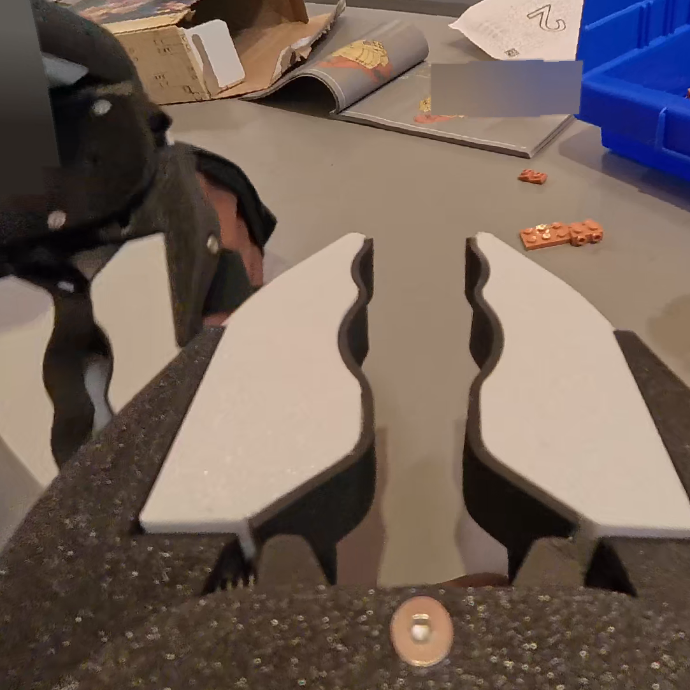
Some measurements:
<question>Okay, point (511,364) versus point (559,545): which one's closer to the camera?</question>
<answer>Point (559,545)</answer>
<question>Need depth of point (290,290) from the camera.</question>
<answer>Around 0.106 meters</answer>
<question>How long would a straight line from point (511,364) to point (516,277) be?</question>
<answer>Around 0.027 meters</answer>
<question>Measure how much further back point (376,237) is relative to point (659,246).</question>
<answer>Around 0.069 meters</answer>
